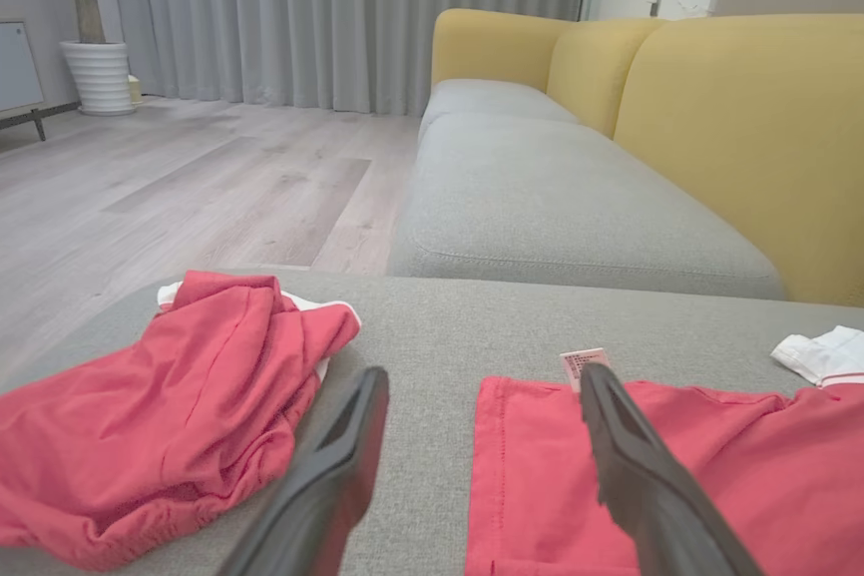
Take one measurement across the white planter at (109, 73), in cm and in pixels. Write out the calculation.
Real span ~ 30.7 cm
Edge pixels: (74, 84), (129, 68)
Apparent span = sqrt((129 - 74)**2 + (84 - 68)**2) = 57 px
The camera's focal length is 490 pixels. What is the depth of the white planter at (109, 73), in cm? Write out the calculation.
Depth = focal length * real span / apparent span = 490 * 30.7 / 57 = 263.9 cm
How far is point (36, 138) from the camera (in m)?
2.18
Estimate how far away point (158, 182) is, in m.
1.80
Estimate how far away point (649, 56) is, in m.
1.32
